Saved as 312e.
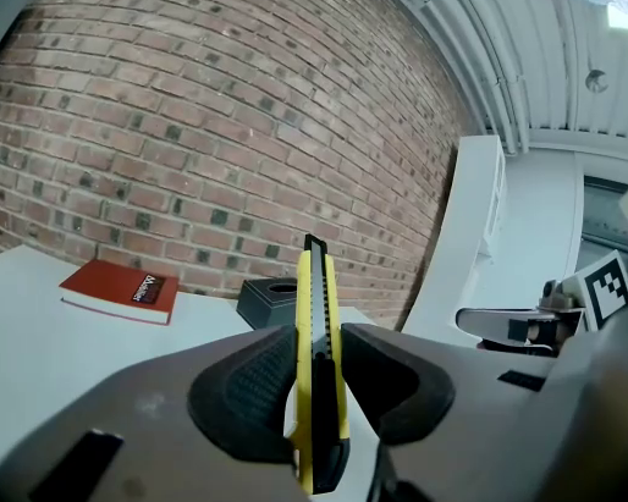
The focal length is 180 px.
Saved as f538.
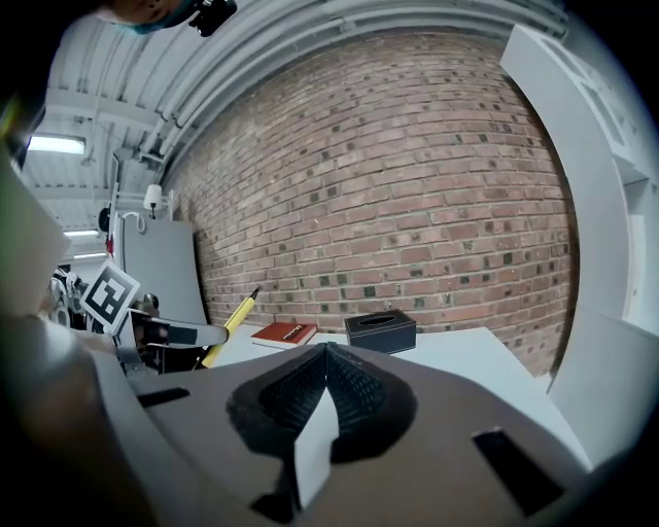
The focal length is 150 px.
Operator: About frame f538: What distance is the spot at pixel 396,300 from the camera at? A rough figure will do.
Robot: 53 cm or so.
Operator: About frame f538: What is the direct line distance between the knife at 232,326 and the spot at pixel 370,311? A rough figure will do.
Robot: That's roughly 49 cm.
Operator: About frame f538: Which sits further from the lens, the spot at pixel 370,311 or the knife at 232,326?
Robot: The spot at pixel 370,311, I'd say.
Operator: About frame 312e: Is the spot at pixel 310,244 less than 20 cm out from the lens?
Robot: Yes
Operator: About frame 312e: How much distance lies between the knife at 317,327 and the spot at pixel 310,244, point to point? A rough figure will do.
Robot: The distance is about 6 cm.
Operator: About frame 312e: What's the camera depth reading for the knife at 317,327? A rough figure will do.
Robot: 11 cm or so.
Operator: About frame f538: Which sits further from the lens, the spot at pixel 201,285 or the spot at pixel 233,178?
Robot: That's the spot at pixel 201,285.
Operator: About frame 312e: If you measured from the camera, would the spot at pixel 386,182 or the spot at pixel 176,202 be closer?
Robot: The spot at pixel 176,202 is nearer the lens.
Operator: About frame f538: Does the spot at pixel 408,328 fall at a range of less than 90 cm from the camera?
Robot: Yes
